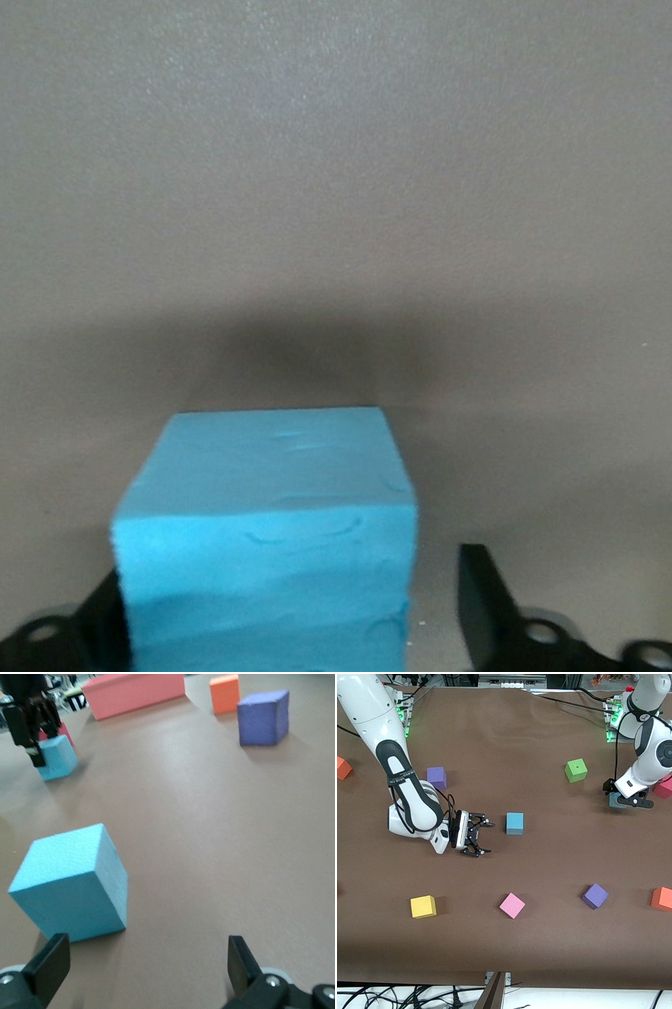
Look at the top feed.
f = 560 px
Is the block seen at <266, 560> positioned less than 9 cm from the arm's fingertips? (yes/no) yes
